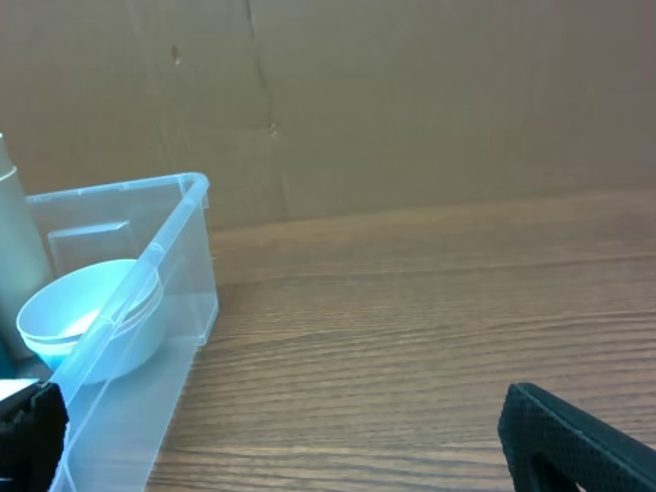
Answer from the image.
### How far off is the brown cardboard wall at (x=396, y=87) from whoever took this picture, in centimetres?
about 55.5 centimetres

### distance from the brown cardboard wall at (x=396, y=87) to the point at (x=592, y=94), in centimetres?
about 22.2 centimetres

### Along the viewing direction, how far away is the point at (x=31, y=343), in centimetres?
about 34.2 centimetres

